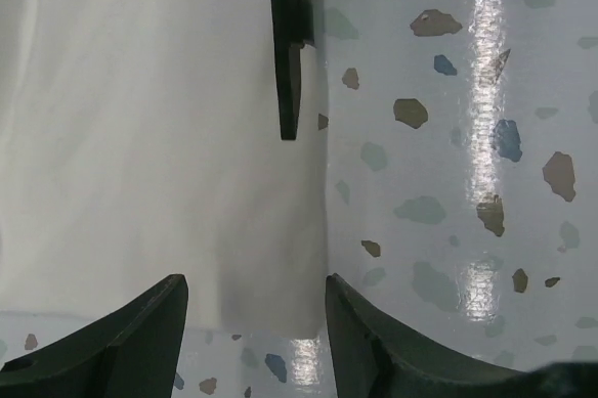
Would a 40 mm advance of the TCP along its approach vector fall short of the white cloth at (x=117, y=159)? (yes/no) yes
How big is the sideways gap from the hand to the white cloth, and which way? left by 77 mm
